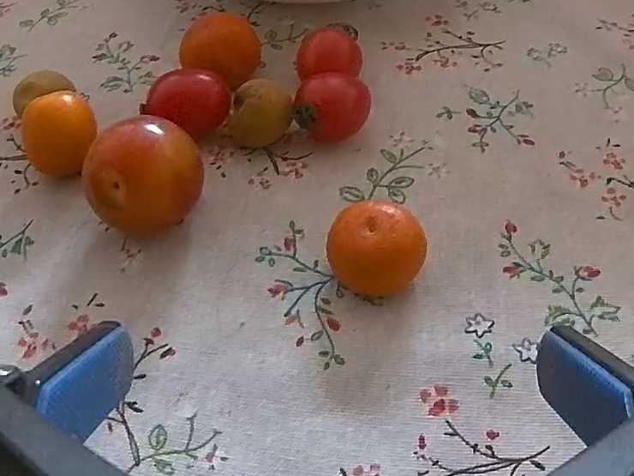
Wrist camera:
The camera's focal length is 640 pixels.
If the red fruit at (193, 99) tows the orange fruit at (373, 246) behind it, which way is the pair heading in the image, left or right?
left
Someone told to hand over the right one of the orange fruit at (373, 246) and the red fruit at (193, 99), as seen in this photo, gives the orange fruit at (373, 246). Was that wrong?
no
